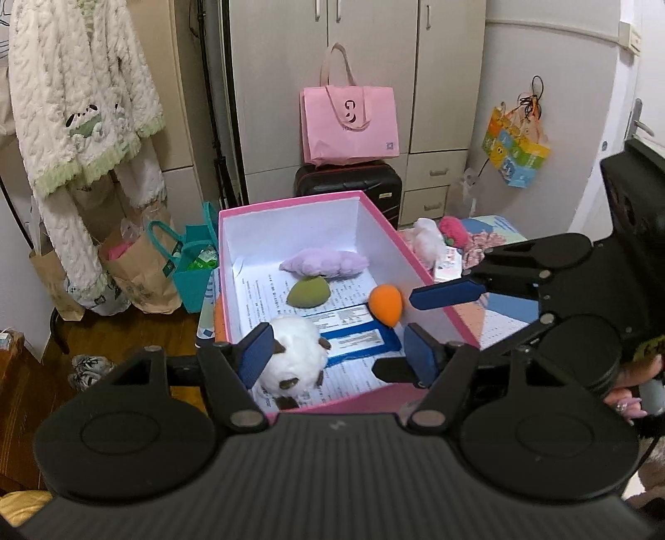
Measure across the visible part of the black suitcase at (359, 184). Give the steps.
True size ≈ 36.1 cm
Edges: (301, 166), (400, 198)
Size in the image = √((400 − 301)² + (198 − 166)²) = 104 px
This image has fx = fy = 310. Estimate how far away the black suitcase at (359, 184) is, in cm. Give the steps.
Depth = focal length × true size ÷ size in the image = 310 × 36.1 ÷ 104 = 107.6 cm
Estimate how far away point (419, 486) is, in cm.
4.1
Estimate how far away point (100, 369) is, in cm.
87.4
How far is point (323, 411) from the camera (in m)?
0.20
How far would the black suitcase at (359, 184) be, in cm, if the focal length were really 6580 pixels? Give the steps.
Depth = focal length × true size ÷ size in the image = 6580 × 36.1 ÷ 104 = 2284.0 cm
